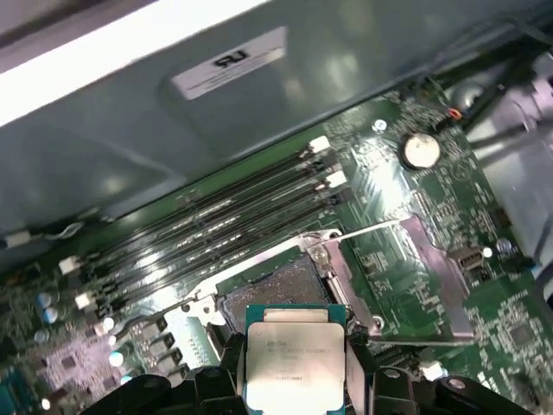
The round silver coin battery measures 2 cm across.
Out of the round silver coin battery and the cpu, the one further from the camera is the round silver coin battery.
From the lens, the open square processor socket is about 19 cm away.
